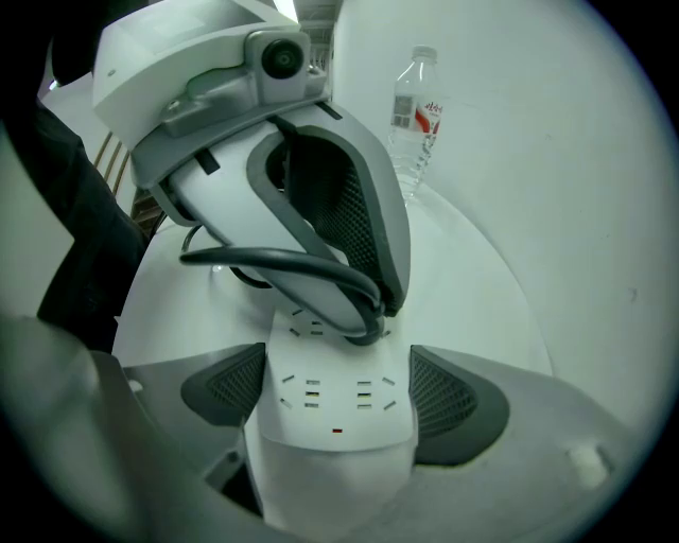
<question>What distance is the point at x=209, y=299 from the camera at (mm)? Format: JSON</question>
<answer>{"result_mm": 143}</answer>
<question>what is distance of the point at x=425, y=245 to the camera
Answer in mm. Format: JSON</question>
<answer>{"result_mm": 182}</answer>
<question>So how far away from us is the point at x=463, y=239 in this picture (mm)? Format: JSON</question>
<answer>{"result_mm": 191}</answer>
